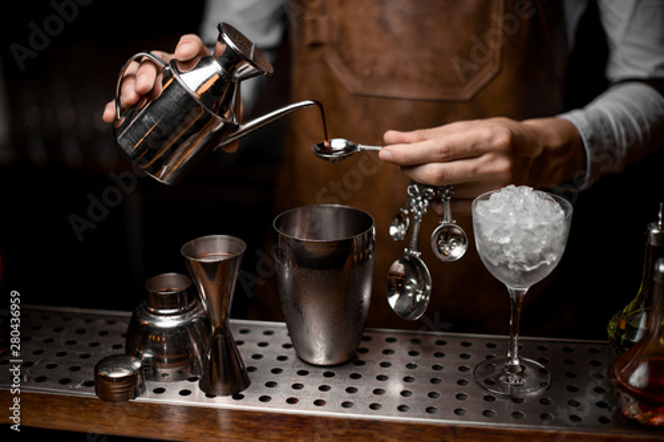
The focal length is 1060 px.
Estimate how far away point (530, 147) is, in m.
1.054
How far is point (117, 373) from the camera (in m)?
0.837
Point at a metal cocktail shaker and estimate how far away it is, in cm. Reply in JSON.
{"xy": [169, 329], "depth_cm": 86.4}
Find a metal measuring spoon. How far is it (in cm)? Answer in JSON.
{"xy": [411, 266], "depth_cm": 89.5}
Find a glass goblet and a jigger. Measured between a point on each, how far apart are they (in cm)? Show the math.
Glass goblet: pixel (518, 266), depth: about 81.0 cm
Jigger: pixel (217, 304), depth: about 83.5 cm
Difference in the image plane: about 23.4 cm
Depth difference = 83.5 - 81.0 = 2.5 cm
Straight-line distance = sqrt(difference in the image plane^2 + depth difference^2) = sqrt(23.4^2 + 2.5^2) = 23.5 cm
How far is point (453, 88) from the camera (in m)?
1.188
